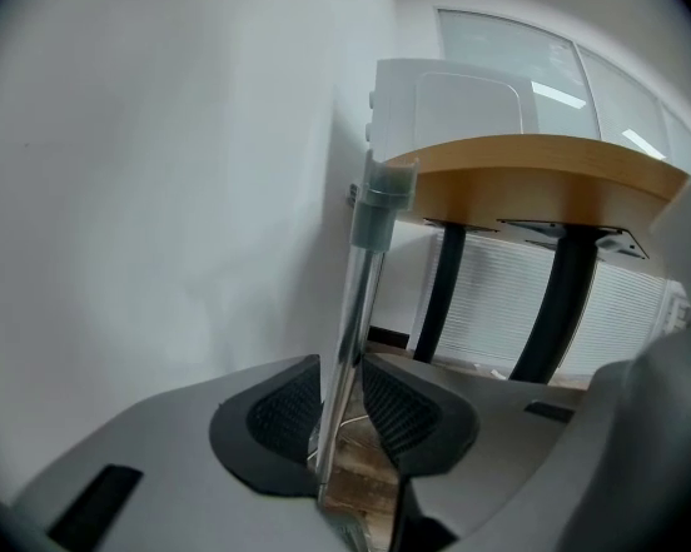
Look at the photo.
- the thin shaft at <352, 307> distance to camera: 8.9 cm.
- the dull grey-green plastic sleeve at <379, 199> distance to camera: 7.2 cm.
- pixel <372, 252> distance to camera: 8.0 cm.
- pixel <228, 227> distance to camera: 15.4 cm.
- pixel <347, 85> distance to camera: 29.2 cm.
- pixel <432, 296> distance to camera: 61.9 cm.
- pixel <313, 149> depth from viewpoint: 25.2 cm.
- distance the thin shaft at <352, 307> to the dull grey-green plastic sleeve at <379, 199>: 5.0 cm.
